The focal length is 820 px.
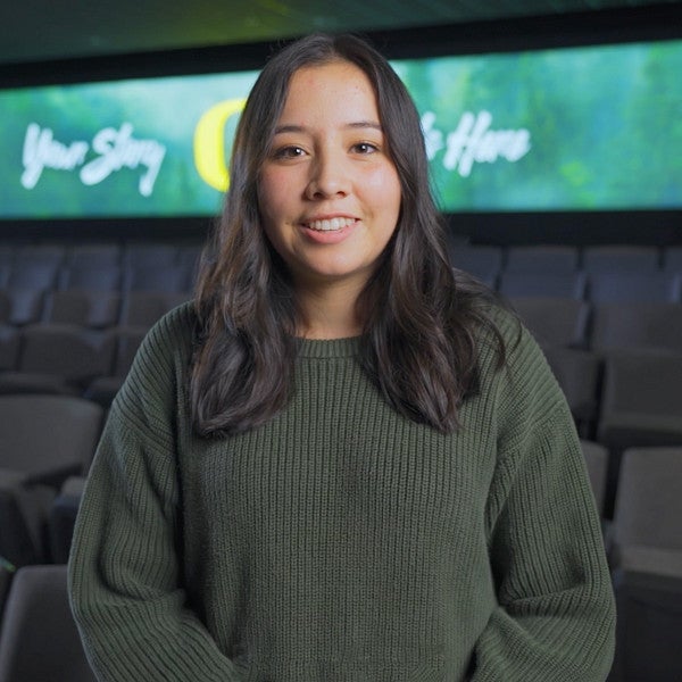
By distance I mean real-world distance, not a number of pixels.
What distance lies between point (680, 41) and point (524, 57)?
2.83 ft

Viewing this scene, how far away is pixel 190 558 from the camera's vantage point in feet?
2.42

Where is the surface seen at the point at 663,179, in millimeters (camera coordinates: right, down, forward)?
(1851, -930, 4711)

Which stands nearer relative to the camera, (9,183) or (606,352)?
(606,352)

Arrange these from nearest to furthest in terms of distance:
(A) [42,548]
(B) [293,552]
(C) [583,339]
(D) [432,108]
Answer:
(B) [293,552] → (A) [42,548] → (C) [583,339] → (D) [432,108]

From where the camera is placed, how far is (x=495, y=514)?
2.40ft

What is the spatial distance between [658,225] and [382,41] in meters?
2.04

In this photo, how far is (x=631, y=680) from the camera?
1.13 m

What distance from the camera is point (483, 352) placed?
0.72 metres

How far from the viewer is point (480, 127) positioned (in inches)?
197

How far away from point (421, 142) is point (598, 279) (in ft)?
10.2

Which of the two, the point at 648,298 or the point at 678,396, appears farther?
the point at 648,298

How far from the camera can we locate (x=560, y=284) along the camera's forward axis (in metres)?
3.60

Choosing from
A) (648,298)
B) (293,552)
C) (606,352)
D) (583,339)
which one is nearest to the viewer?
(293,552)

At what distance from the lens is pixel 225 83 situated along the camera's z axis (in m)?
5.67

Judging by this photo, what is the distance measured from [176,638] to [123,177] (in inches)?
223

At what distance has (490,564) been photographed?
2.54 ft

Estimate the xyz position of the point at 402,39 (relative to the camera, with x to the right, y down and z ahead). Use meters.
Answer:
(0.40, -1.93, 5.25)

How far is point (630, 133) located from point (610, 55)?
1.55 feet

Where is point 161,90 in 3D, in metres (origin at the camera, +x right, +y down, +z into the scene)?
(-1.28, -1.79, 5.86)

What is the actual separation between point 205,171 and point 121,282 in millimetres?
1465

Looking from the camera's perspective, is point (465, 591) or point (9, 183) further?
point (9, 183)

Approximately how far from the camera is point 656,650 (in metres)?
1.10
